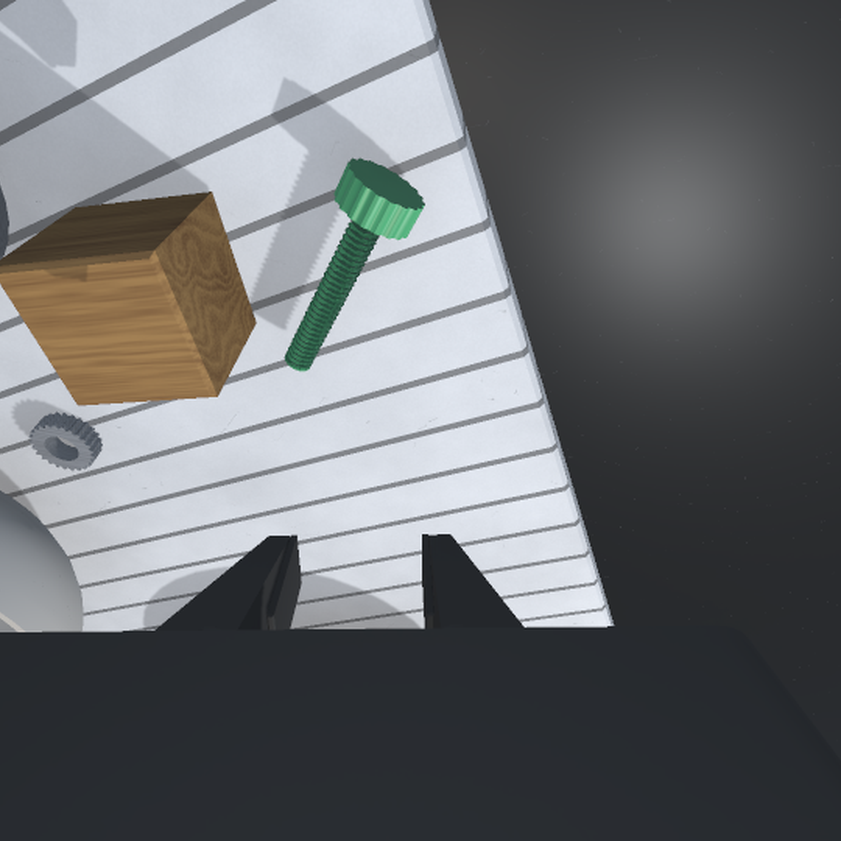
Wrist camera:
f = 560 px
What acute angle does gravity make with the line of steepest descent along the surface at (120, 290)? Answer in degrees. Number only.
90
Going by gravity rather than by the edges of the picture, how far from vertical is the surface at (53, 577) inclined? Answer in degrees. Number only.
18
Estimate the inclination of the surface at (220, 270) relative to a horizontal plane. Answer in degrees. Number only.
90
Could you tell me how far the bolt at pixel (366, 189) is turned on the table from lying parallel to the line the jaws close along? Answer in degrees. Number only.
61
